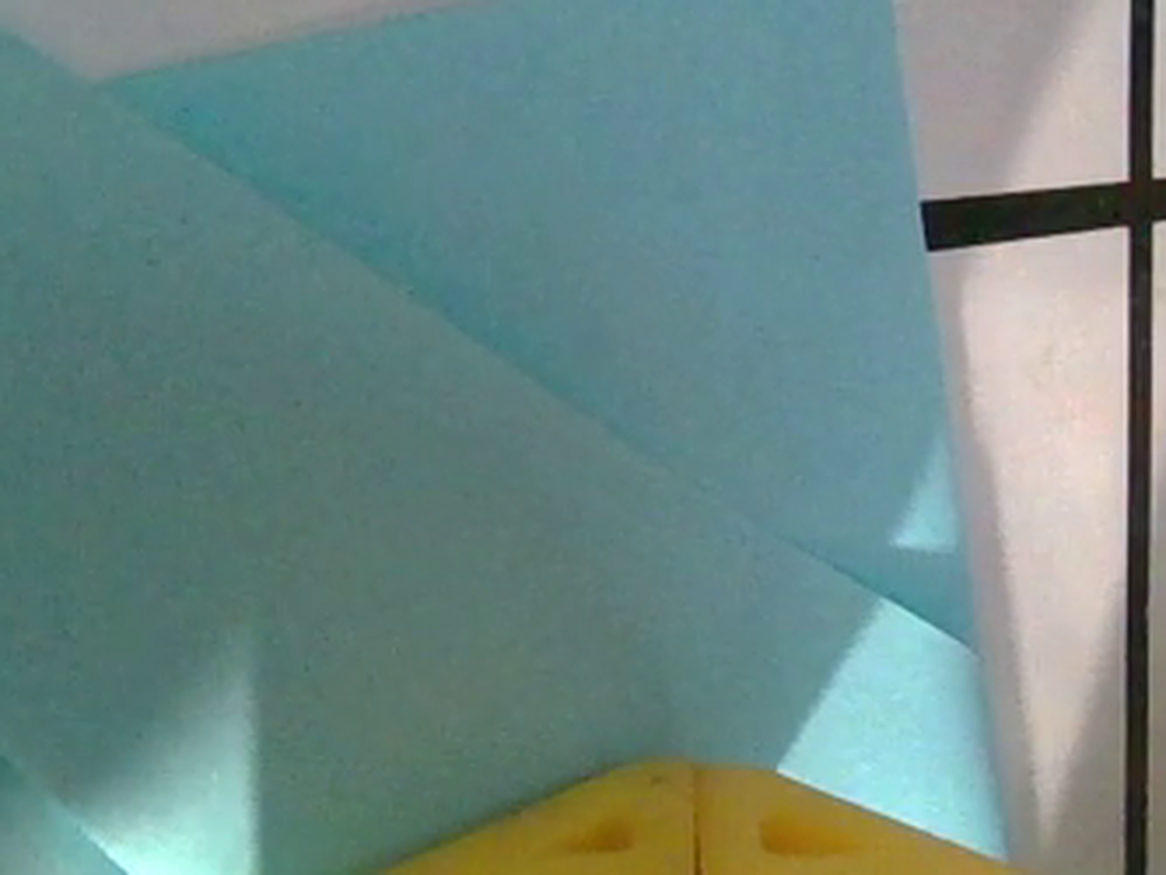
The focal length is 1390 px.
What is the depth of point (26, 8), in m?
0.065
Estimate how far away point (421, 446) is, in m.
0.076
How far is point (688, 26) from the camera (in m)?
0.091
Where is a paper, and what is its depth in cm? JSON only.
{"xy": [232, 540], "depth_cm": 7.0}
